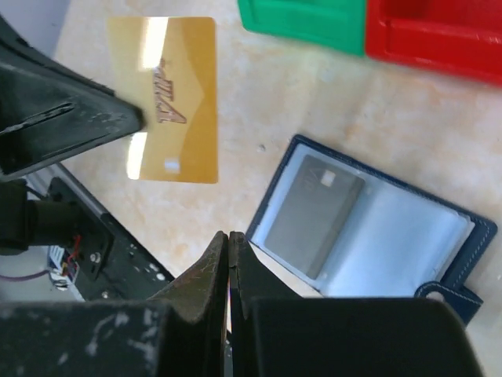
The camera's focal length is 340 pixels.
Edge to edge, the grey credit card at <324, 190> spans 2.0 inches.
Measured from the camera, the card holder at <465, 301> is 7.6 inches away.
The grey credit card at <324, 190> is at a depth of 10.3 inches.
